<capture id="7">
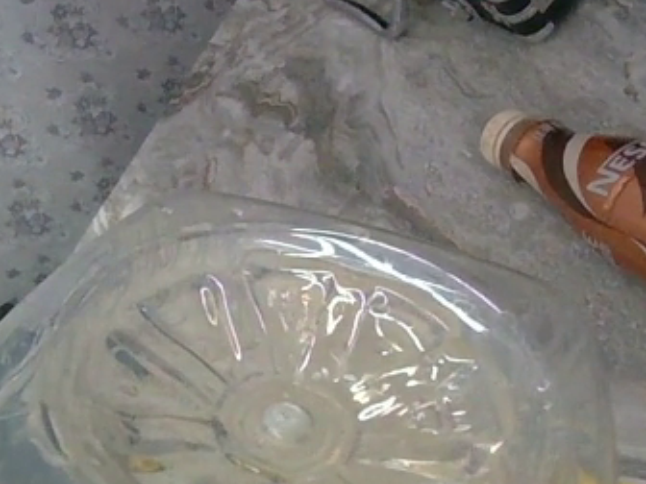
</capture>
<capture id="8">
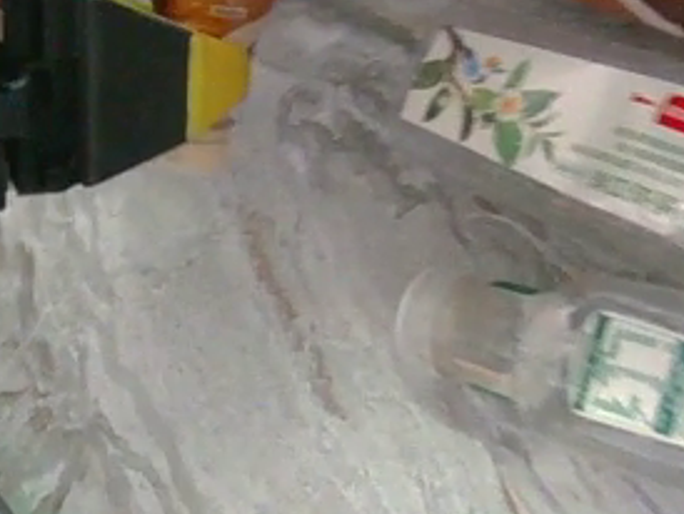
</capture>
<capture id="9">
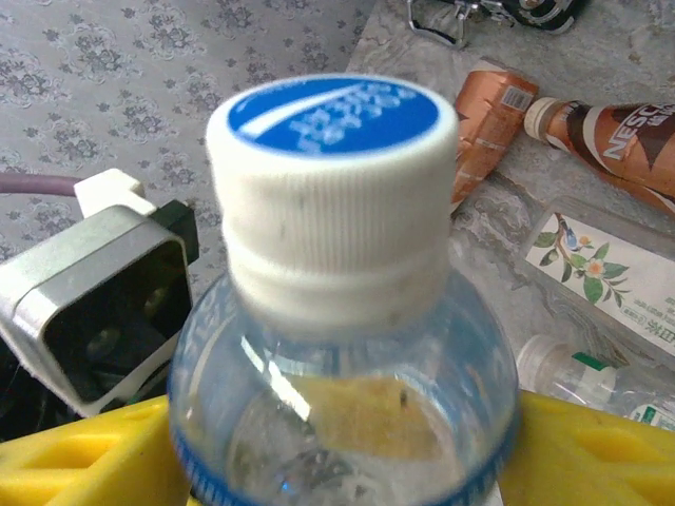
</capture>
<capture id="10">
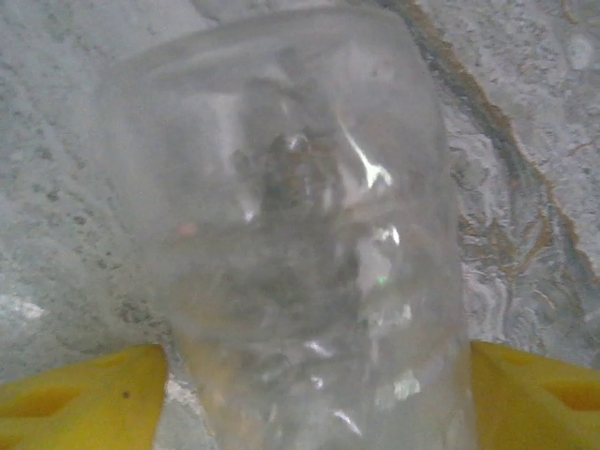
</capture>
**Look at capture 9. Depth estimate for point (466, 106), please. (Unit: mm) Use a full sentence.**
Relative to the camera, point (466, 106) sits at a depth of 336 mm.

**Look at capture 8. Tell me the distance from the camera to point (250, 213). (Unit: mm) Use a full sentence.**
Along the camera's viewing axis, point (250, 213) is 479 mm out.

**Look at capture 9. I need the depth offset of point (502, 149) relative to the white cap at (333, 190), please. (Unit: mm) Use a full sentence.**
Compared with the white cap at (333, 190), point (502, 149) is farther from the lens by 296 mm.

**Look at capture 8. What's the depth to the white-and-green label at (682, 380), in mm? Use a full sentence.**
Measured from the camera, the white-and-green label at (682, 380) is 279 mm away.

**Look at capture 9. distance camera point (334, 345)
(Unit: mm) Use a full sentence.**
The camera depth at point (334, 345) is 64 mm.

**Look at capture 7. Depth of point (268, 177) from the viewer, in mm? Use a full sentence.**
The z-distance from the camera to point (268, 177) is 552 mm.

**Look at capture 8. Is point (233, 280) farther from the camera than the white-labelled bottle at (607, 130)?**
yep

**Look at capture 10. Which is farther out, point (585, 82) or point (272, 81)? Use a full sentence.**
Between point (585, 82) and point (272, 81), the more distant from the lens is point (585, 82).

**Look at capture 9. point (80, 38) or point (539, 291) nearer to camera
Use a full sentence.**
Of point (80, 38) and point (539, 291), the lower depth value goes to point (539, 291).

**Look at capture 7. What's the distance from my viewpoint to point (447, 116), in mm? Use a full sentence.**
The distance from the camera to point (447, 116) comes out to 473 mm.

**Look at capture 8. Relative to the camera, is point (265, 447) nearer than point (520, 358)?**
nope

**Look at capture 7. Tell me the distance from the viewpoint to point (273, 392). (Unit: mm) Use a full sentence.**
Point (273, 392) has a depth from the camera of 84 mm.

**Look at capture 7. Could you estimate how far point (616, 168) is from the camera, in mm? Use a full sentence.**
Judging by eye, point (616, 168) is 335 mm from the camera.

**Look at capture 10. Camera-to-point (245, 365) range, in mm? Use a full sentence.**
The distance between the lens and point (245, 365) is 105 mm.

